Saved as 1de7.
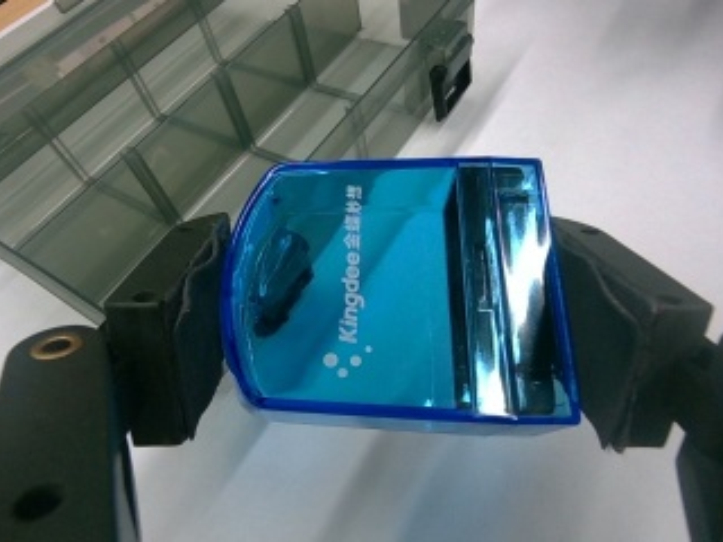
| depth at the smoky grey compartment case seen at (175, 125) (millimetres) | 181 |
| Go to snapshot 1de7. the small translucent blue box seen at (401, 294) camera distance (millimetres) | 89 |
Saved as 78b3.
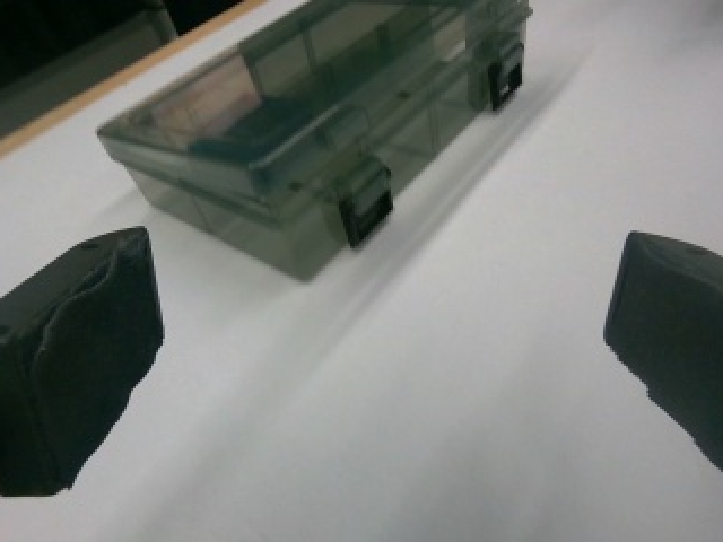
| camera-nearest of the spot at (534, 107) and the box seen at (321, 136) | box seen at (321, 136) |
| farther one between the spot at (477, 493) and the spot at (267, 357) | spot at (267, 357) |
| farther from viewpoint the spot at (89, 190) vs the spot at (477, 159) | spot at (89, 190) |
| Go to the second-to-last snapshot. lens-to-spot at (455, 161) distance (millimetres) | 98 |
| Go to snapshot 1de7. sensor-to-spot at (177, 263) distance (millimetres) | 83 |
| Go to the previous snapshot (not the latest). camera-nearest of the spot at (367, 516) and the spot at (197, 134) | spot at (367, 516) |
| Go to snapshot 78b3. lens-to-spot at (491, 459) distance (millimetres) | 138 |
